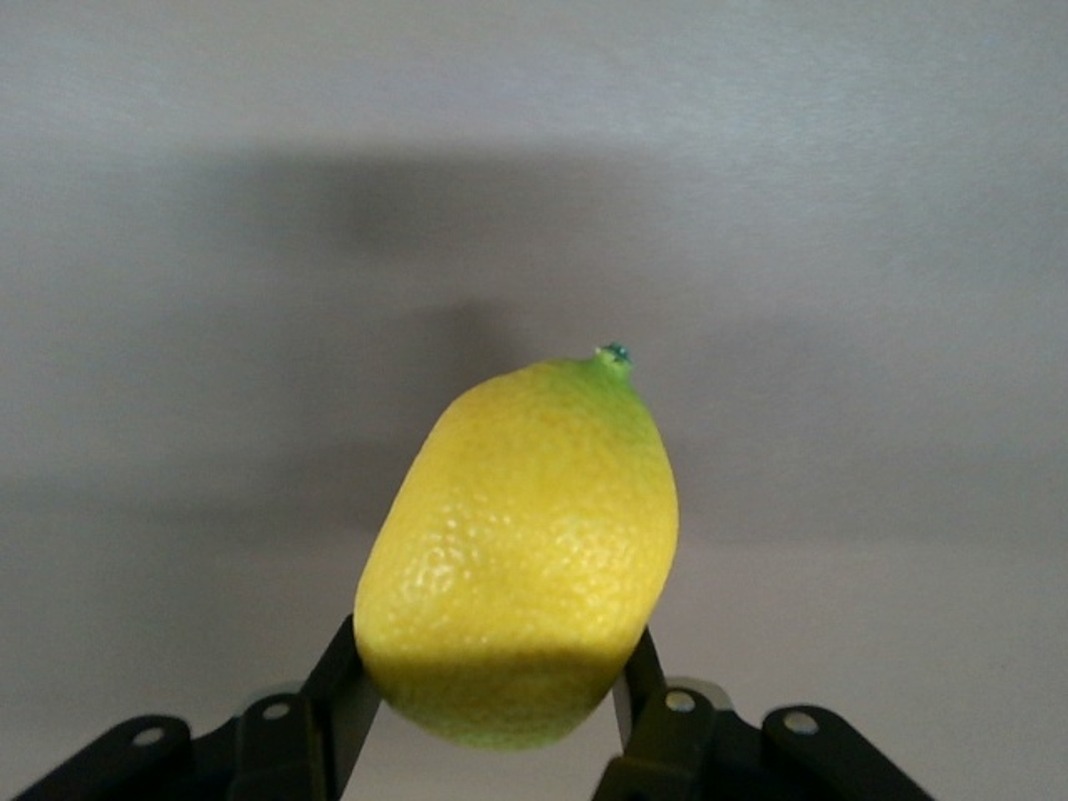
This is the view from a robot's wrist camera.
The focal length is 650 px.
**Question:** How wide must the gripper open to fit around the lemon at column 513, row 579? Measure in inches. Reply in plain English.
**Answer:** roughly 2.2 in

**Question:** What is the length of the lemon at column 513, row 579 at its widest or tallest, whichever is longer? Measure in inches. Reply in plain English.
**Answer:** My estimate is 3.5 in.

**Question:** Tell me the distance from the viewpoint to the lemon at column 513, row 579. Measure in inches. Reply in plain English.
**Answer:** I'd estimate 4.5 in.

